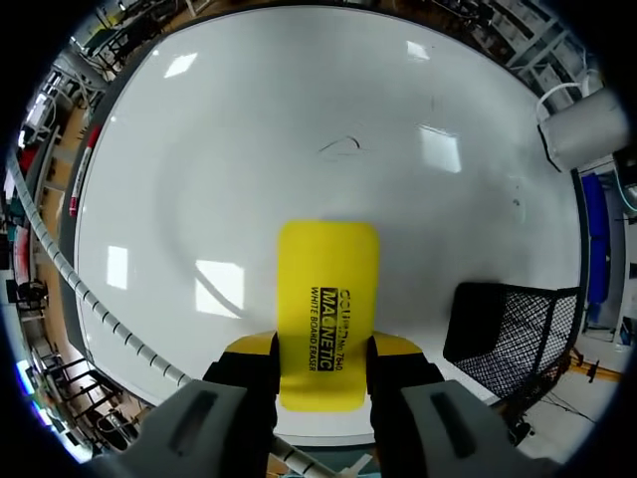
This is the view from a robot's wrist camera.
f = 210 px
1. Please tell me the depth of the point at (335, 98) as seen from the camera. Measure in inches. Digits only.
6.1
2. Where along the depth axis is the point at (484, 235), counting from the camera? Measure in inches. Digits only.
6.0
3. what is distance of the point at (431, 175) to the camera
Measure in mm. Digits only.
154
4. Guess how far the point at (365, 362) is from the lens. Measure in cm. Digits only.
9.1
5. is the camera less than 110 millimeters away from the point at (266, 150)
No.
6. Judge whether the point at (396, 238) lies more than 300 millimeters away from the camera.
No.
